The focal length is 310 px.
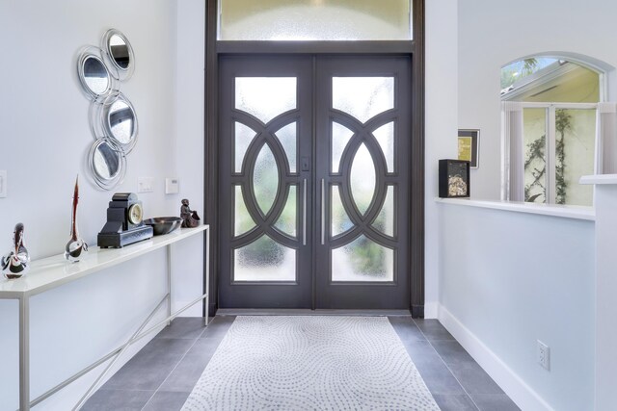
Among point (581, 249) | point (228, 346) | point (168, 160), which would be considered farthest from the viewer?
point (168, 160)

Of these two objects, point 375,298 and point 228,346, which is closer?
point 228,346

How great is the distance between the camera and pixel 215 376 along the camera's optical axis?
1.79 metres

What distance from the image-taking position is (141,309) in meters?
2.15

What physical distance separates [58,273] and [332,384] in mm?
1412

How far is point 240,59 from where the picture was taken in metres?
2.71

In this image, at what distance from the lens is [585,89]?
3816 millimetres

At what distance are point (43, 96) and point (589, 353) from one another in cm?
247

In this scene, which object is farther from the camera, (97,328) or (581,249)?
(97,328)

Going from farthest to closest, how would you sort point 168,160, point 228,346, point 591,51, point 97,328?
point 591,51 > point 168,160 > point 228,346 > point 97,328

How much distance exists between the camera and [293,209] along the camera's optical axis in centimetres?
277

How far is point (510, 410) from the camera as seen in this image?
59.9 inches

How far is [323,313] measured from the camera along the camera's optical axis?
2.71 meters

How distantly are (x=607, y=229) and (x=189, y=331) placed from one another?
250 centimetres

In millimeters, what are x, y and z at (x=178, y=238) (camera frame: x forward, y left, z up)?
(1956, 815, -206)

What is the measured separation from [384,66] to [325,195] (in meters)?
1.24

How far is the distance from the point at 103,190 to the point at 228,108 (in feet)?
4.30

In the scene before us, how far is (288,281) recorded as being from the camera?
9.11 feet

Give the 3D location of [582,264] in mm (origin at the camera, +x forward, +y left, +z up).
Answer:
(1209, -1066, -229)

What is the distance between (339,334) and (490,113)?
9.51ft

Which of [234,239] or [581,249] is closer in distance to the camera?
[581,249]

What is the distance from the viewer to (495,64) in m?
3.44

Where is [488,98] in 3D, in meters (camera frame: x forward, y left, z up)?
(3.44, -1.99, 1.18)
